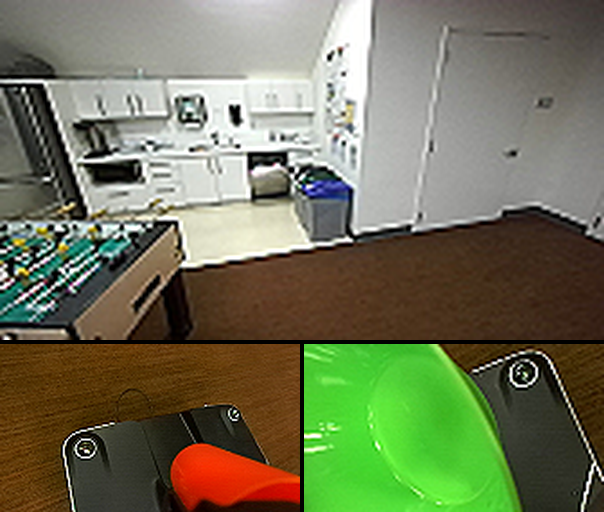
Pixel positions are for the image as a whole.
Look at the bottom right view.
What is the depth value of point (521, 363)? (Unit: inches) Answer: The depth is 17.8 inches.
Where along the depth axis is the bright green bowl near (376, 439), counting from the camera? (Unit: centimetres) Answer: Maybe 19.4 centimetres.
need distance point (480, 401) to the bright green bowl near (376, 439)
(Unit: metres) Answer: Around 0.112 metres.
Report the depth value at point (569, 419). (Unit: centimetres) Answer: The depth is 40.1 centimetres.
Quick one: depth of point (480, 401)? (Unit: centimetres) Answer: That's 11.7 centimetres.
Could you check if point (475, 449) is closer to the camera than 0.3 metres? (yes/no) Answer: yes
